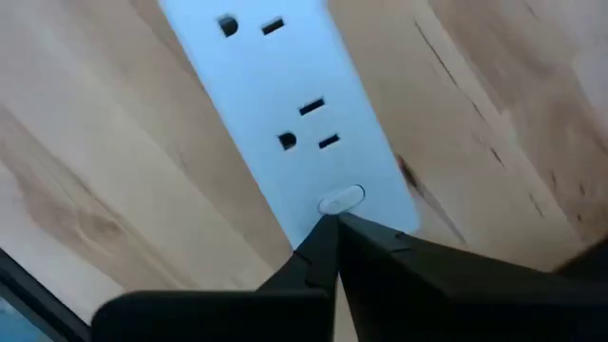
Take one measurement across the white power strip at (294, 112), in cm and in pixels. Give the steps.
Actual span ≈ 4.3 cm
Endpoints: (235, 142), (359, 80)
Apparent span = √((359 - 235)² + (142 - 80)²) = 139 px
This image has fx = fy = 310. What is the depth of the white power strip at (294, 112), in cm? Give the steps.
Depth = focal length · actual span / apparent span = 310 · 4.3 / 139 = 9.6 cm
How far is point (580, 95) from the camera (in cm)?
11.9
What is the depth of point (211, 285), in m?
0.131
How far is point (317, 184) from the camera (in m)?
0.100
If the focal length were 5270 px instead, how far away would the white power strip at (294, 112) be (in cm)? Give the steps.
Depth = focal length · actual span / apparent span = 5270 · 4.3 / 139 = 163.0 cm
